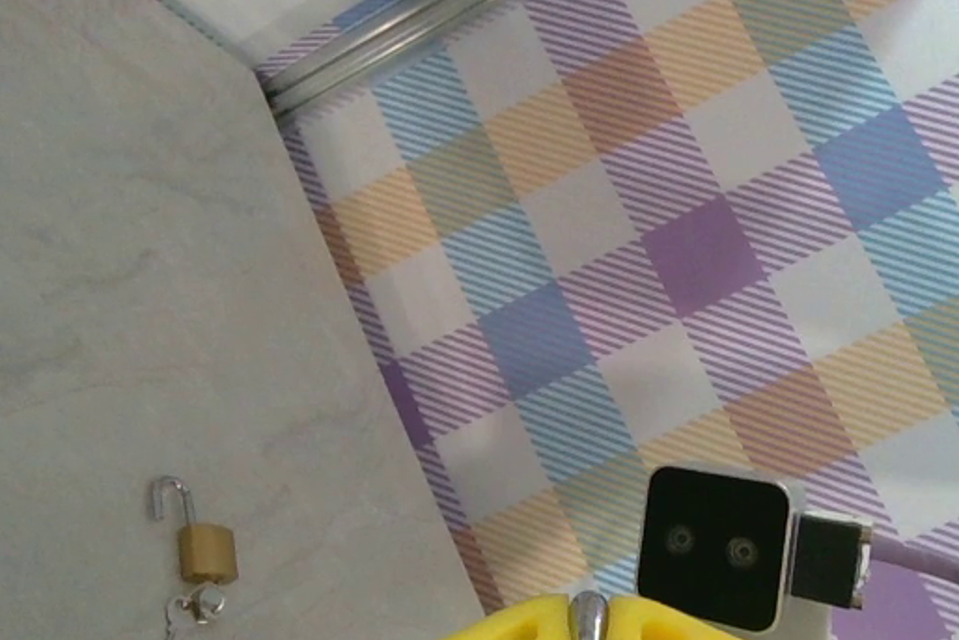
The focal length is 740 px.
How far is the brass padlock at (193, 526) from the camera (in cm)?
34.7
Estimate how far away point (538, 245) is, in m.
0.710
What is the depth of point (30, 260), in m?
0.317
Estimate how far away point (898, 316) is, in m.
0.652
